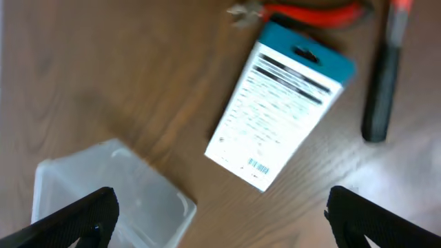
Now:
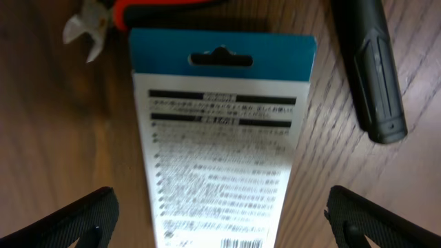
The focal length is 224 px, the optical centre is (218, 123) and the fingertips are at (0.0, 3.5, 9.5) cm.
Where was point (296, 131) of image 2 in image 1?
[322, 109]
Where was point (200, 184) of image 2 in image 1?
[256, 116]
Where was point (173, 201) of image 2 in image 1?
[236, 119]
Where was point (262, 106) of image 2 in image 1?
[312, 86]
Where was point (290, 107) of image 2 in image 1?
[325, 93]
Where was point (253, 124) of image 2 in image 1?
[302, 93]
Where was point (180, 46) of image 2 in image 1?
[288, 39]
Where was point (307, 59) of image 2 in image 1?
[347, 73]
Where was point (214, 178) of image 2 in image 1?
[266, 116]
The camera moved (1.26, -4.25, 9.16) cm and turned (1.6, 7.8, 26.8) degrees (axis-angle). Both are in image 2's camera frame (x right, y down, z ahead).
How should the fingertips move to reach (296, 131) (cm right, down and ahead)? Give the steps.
Same point in image 1: (322, 109)
Lens distortion: small
Corrected for the turn = (322, 109) rotated by (-1.6, -7.8, -26.8) degrees = (273, 79)
Shift in y = 79 - 131 = -52 px
Pixels from centre = 79 - 123 = -44 px
Depth = (focal length * move down - pixels from centre * move ahead) / shift = (224 * (-4.25) - (-44) * 9.16) / (-52) = (-952 - (-403.04)) / (-52) = -548.96 / (-52) = 10.6 cm
Right of the camera = (x - centre x) * depth / focal length = (296 - 218) * 10.6 / 224 = 3.7 cm
Down from the camera = (y - centre y) * depth / focal length = (131 - 123) * 10.6 / 224 = 0.4 cm
From the fingertips = (right, down, depth) - fingertips = (3.7, 0.4, 10.6) - (0.0, 3.5, 9.5) = (3.7, -3.1, 1.1) cm
Between the fingers? no
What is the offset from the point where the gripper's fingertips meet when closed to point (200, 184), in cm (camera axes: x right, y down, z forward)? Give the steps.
Same point in image 1: (256, 116)
Lens distortion: small
Corrected for the turn = (256, 116) rotated by (-1.6, -7.8, -26.8) degrees = (221, 113)
Shift in y = 113 - 184 = -71 px
Pixels from centre = 113 - 123 = -10 px
Depth = (focal length * move down - pixels from centre * move ahead) / shift = (224 * (-4.25) - (-10) * 9.16) / (-71) = (-952 - (-91.6)) / (-71) = -860.4 / (-71) = 12.1 cm
Right of the camera = (x - centre x) * depth / focal length = (200 - 218) * 12.1 / 224 = -1.0 cm
Down from the camera = (y - centre y) * depth / focal length = (184 - 123) * 12.1 / 224 = 3.3 cm
From the fingertips = (right, down, depth) - fingertips = (-1.0, 3.3, 12.1) - (0.0, 3.5, 9.5) = (-1.0, -0.2, 2.6) cm
Between the fingers? no
